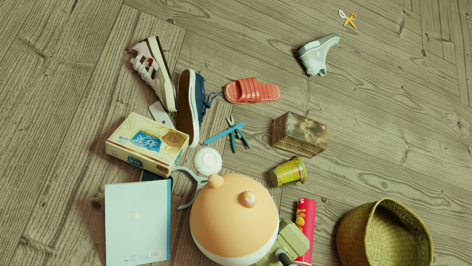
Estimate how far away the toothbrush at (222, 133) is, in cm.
121.7
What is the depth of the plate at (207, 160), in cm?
116.4
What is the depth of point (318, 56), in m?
1.464
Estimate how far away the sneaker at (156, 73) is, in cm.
115.6
